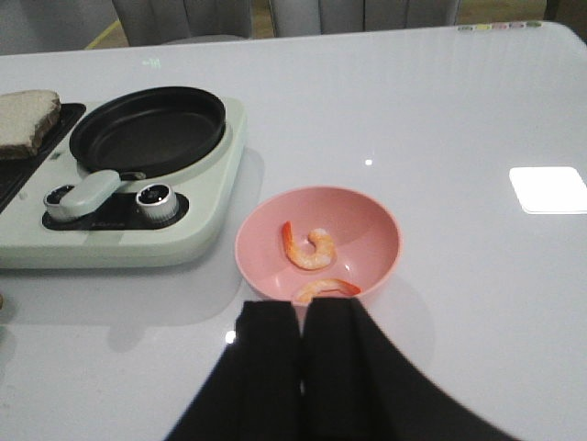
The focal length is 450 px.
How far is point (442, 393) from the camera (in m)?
0.075
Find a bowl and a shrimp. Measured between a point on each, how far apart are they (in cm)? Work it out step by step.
Bowl: at (363, 230), depth ≈ 39.1 cm
Shrimp: at (313, 289), depth ≈ 37.9 cm
Difference across the image ≈ 6.7 cm
Depth difference = 39.1 - 37.9 = 1.2 cm
Straight-line distance = √(difference across the image² + depth difference²) = √(6.7² + 1.2²) = 6.8 cm
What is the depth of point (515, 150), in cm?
51.4
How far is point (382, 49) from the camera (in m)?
0.751
